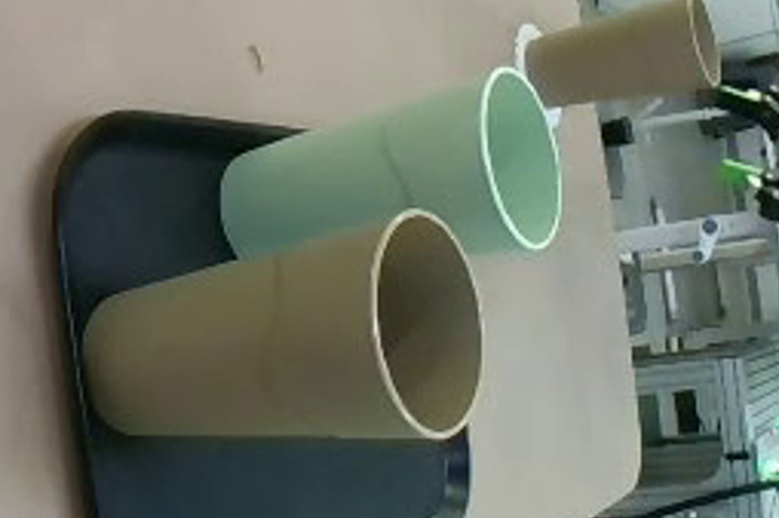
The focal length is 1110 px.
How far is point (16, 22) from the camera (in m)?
0.46
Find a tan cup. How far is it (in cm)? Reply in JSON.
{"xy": [341, 332], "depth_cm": 38.7}
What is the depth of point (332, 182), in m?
0.52
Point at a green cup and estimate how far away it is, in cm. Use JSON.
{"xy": [464, 154], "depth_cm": 47.7}
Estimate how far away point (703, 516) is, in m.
2.60
